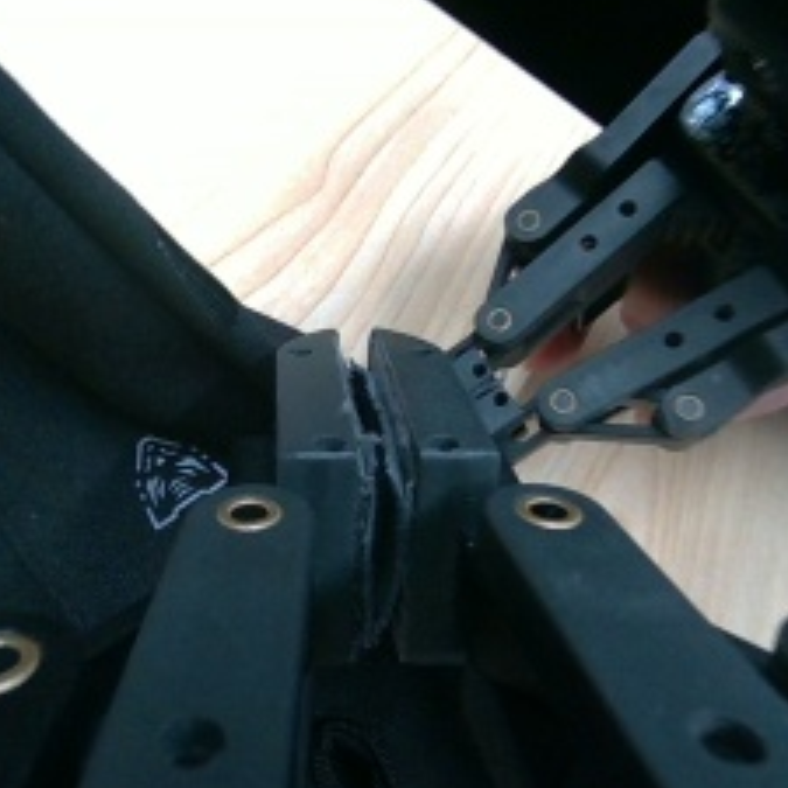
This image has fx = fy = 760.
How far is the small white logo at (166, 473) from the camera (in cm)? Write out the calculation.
Actual span ≈ 1.5 cm
Opposite edges: (139, 493), (196, 452)
Span in pixels = √((196 − 139)² + (493 − 452)²) = 70 px
Distance from the camera = focal length × actual span ÷ span in pixels = 760 × 1.5 ÷ 70 = 16.3 cm
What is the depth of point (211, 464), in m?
0.169
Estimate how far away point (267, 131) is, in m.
0.245
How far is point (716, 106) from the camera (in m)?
0.150
